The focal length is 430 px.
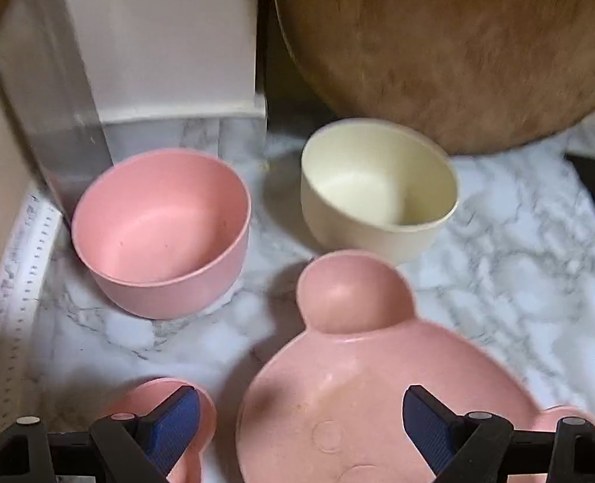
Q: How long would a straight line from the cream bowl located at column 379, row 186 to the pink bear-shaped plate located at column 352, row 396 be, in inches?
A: 7.3 inches.
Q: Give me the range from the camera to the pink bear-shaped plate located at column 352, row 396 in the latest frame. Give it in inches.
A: 9.5 inches.
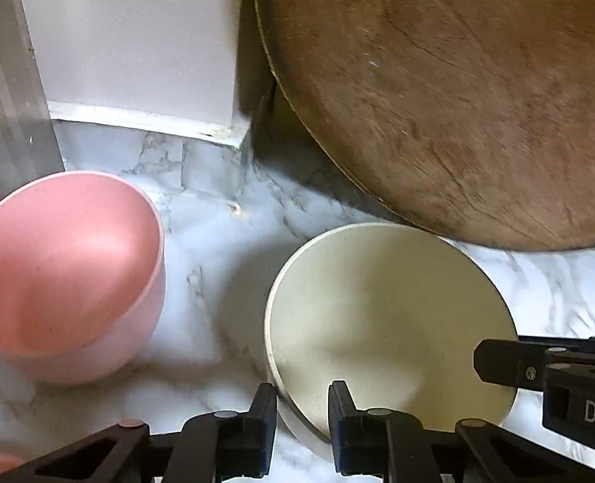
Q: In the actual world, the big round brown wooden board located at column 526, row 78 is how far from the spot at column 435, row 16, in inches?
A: 2.5 inches.
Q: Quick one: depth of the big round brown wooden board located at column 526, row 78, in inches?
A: 7.7 inches.
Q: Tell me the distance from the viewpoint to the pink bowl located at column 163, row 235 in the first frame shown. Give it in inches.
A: 12.2 inches.
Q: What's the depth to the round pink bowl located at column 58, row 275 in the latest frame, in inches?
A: 9.2 inches.
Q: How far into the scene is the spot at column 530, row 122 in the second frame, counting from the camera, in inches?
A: 8.6 inches.
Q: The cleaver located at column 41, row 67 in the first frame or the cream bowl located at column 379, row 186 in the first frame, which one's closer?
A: The cleaver.
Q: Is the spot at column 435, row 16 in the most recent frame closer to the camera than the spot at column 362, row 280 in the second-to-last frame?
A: Yes.
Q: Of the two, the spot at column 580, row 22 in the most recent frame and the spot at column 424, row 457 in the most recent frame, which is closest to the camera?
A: The spot at column 424, row 457 in the most recent frame.
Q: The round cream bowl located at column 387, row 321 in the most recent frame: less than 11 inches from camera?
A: Yes.
